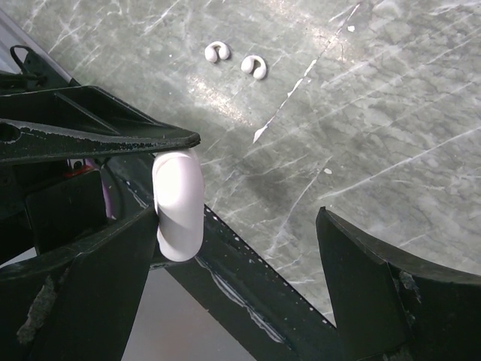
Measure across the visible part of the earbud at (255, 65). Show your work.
Real span ≈ 2.8 cm
Opposite edges: (243, 59), (266, 72)
Apparent span = sqrt((266 - 243)^2 + (72 - 59)^2) = 26 px
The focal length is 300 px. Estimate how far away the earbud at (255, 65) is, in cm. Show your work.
Depth = focal length * real span / apparent span = 300 * 2.8 / 26 = 32.3 cm
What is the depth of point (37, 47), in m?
0.44
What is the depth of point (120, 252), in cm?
10.6
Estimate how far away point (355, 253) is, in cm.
9.4
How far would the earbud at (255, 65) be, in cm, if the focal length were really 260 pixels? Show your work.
Depth = focal length * real span / apparent span = 260 * 2.8 / 26 = 28.0 cm
